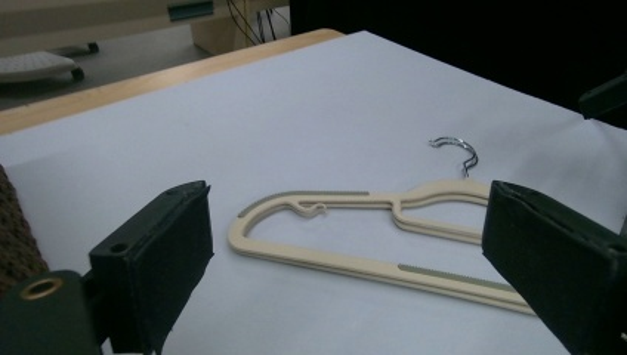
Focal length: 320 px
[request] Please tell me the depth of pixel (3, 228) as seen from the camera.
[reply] It's roughly 19.2cm from the lens.
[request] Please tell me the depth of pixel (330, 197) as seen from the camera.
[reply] It's roughly 29.8cm from the lens.
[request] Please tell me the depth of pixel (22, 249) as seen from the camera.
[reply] It's roughly 20.3cm from the lens.
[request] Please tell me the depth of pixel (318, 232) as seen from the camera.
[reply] It's roughly 27.3cm from the lens.
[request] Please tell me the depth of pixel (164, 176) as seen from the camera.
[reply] It's roughly 30.9cm from the lens.
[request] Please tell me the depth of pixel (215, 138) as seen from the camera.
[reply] It's roughly 36.0cm from the lens.
